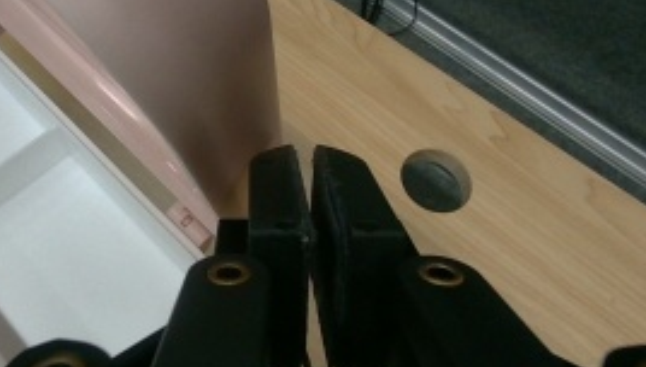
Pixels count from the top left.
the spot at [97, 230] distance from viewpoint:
21.2 cm
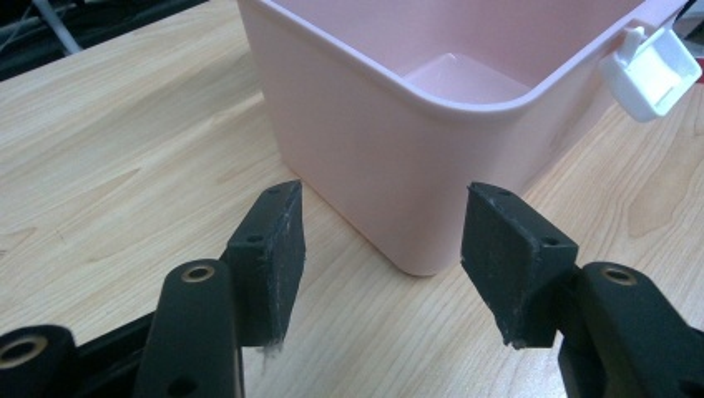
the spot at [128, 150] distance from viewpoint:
27.7 cm
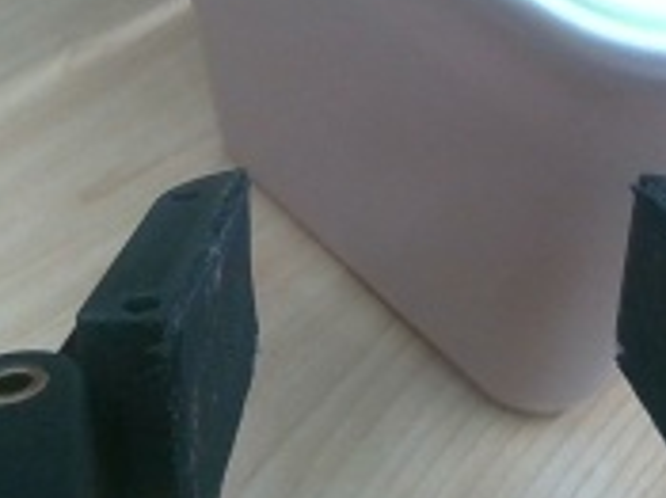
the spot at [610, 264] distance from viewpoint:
16.1 cm
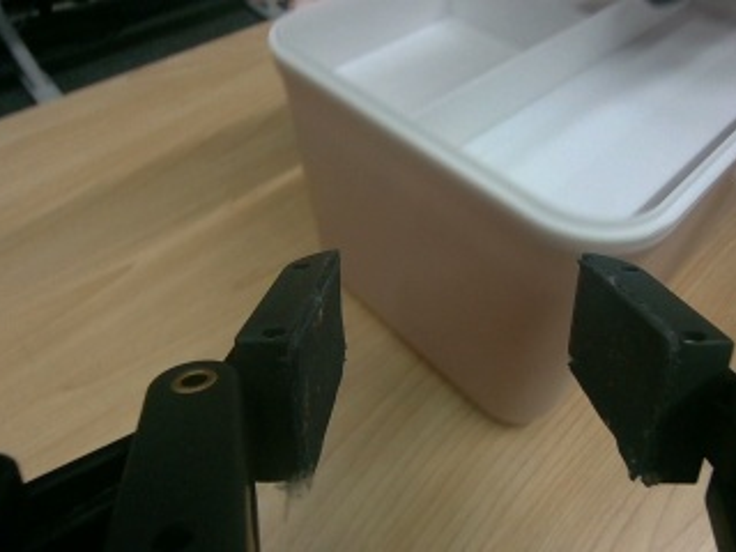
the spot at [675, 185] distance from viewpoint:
16.1 cm
